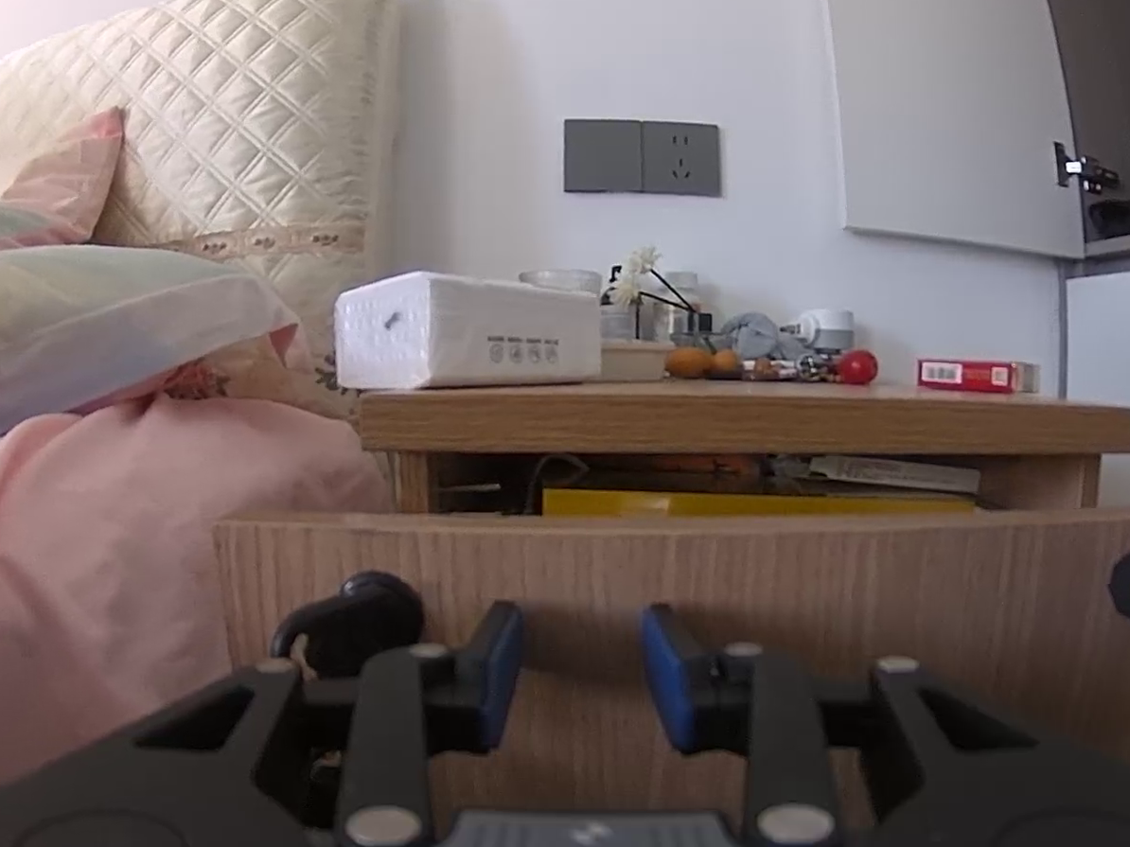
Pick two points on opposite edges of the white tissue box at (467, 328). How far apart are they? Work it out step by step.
True span ~ 15.6 cm
Opposite edges: (335, 335), (600, 322)
Span in pixels = sqrt((600 - 335)**2 + (335 - 322)**2) = 265 px
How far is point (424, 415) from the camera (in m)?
0.288
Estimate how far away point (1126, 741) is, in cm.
15.8
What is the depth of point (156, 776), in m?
0.060
